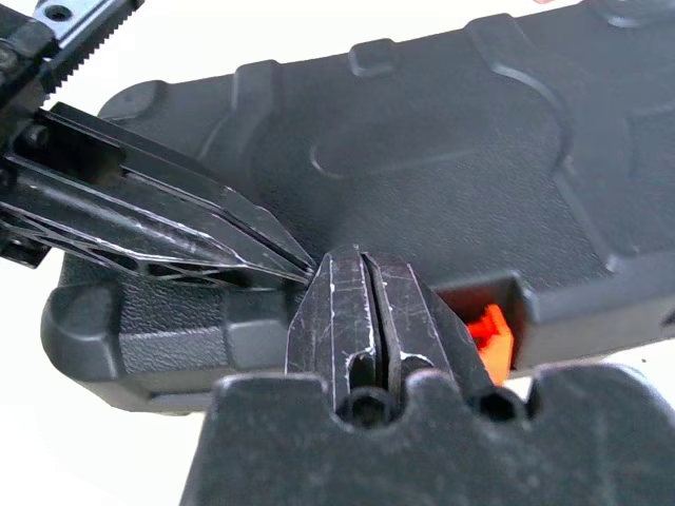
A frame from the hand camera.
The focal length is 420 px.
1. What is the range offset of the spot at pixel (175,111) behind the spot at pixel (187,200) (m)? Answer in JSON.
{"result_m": 0.077}
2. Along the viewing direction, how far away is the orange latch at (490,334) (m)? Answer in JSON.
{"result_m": 0.117}
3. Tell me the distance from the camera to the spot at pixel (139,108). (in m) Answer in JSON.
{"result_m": 0.182}
